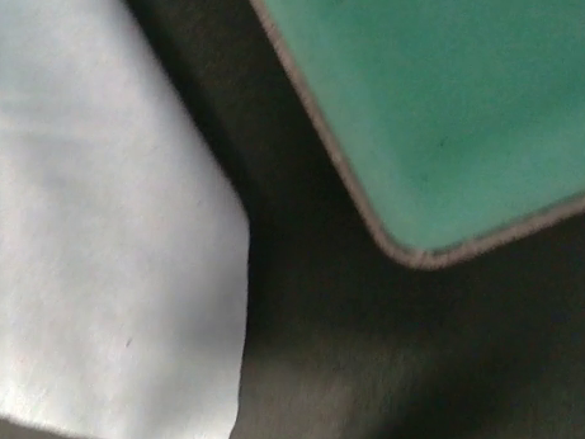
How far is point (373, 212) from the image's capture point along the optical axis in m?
0.099

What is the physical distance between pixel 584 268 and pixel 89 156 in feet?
0.289

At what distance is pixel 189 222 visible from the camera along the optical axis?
0.102m

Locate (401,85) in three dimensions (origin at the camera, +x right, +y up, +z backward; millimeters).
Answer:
(17, 21, -93)

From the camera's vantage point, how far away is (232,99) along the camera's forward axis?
0.314 feet

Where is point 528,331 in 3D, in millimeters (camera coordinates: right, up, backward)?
(40, -20, -102)

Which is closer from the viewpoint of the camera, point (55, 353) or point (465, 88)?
point (465, 88)

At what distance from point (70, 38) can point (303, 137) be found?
0.046 metres

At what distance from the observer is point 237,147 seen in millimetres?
98

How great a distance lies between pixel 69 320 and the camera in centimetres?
11.0

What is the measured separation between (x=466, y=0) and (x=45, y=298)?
94 mm

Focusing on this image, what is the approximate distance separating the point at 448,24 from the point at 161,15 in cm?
4.6

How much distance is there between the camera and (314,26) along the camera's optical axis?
0.092 meters

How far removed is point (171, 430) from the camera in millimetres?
115

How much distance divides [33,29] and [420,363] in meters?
0.094

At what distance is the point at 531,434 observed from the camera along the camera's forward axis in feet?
0.352

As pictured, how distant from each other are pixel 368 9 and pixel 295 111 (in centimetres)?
1.9

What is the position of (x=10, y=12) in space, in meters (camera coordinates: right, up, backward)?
(-0.051, 0.038, -0.094)

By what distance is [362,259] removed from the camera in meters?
0.101
